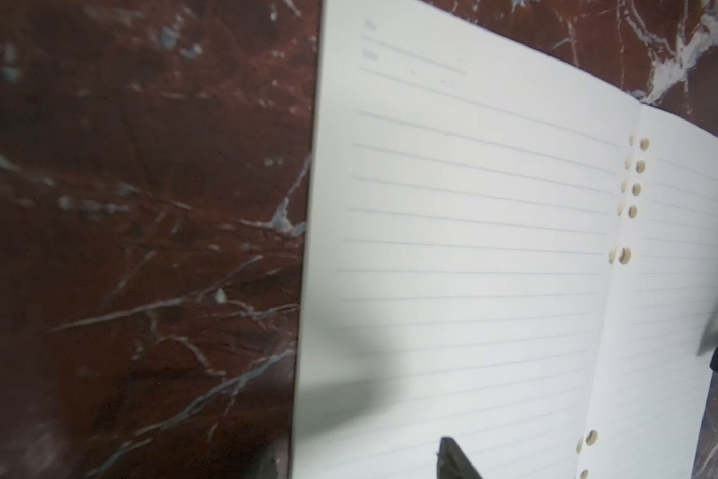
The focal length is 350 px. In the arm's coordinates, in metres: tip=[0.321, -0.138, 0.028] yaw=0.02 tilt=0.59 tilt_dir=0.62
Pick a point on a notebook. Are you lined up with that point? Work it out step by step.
Notebook: at (527, 214)
Spot straight below the gripper: (335, 426)
Offset right in the picture ≈ 0.079 m
Offset up in the picture ≈ 0.058 m
Picture right, in the arm's axes = (cos(yaw), sin(yaw)) = (cos(0.02), sin(0.02)) = (1.000, 0.020)
Picture up, in the arm's axes = (-sin(yaw), cos(yaw)) = (-0.020, 1.000)
Move = offset right × picture right + offset up × picture up = 0.079 × (1.000, 0.020) + 0.058 × (-0.020, 1.000) = (0.078, 0.060) m
New position = tip + move = (0.321, -0.138) + (0.078, 0.060) = (0.399, -0.078) m
Length of the move = √(0.078² + 0.060²) = 0.098 m
Lined up (within 0.02 m)? 0.098 ≥ 0.02, so no
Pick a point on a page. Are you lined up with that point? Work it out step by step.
Page: at (689, 176)
Spot straight below the gripper: (335, 426)
Offset right in the picture ≈ 0.208 m
Offset up in the picture ≈ 0.075 m
Picture right, in the arm's axes = (cos(yaw), sin(yaw)) = (cos(0.02), sin(0.02)) = (1.000, 0.020)
Picture up, in the arm's axes = (-sin(yaw), cos(yaw)) = (-0.020, 1.000)
Move = offset right × picture right + offset up × picture up = 0.208 × (1.000, 0.020) + 0.075 × (-0.020, 1.000) = (0.206, 0.079) m
New position = tip + move = (0.321, -0.138) + (0.206, 0.079) = (0.527, -0.059) m
Length of the move = √(0.206² + 0.079²) = 0.221 m
Lined up (within 0.02 m)? 0.221 ≥ 0.02, so no
